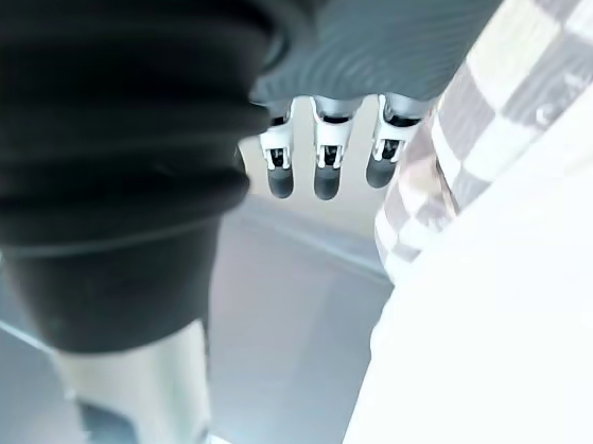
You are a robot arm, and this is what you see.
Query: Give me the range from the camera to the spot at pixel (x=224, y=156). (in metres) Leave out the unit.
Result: 0.065
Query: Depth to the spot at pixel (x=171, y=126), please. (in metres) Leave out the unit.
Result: 0.054
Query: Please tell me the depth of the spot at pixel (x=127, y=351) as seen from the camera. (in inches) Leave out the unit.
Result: 2.4
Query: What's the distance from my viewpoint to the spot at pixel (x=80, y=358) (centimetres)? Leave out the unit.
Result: 5.9
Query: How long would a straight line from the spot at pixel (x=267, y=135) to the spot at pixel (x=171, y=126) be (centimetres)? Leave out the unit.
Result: 10.8
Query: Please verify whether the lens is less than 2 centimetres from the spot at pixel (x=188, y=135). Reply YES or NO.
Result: NO
